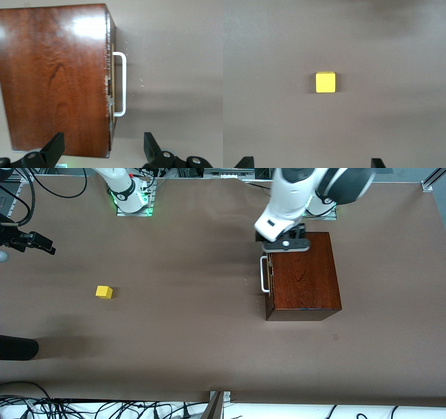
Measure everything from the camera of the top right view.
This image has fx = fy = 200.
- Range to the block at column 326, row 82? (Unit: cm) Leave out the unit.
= 51.5
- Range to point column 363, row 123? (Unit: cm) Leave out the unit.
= 59.0
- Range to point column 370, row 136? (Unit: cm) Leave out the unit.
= 59.8
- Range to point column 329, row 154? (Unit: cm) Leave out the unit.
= 60.4
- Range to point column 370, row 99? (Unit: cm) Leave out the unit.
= 57.7
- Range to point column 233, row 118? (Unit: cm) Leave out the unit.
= 57.1
